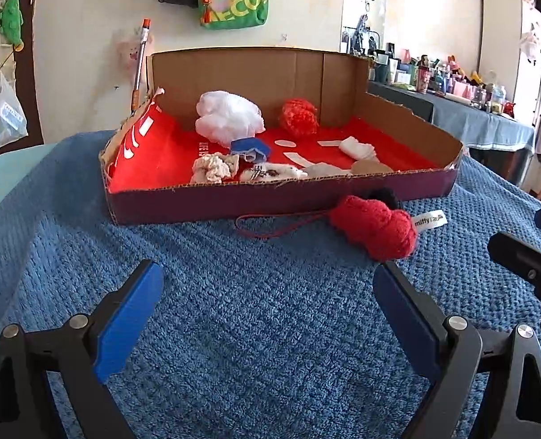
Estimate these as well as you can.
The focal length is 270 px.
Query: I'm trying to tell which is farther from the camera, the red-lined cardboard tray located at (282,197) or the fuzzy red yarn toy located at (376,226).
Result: the red-lined cardboard tray
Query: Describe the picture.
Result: An open cardboard box with a red interior holds several soft items on a table covered in textured blue fabric, with black and blue gripper fingers in the foreground and a cluttered table behind.
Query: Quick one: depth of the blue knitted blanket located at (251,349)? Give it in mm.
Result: approximately 135 mm
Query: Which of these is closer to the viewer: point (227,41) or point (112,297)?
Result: point (112,297)
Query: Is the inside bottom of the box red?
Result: Yes, it's red.
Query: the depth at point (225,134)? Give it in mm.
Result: approximately 339 mm
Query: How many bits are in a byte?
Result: Eight bits
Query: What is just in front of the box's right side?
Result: It is a fuzzy red toy-like object with a dark part and a white tag.
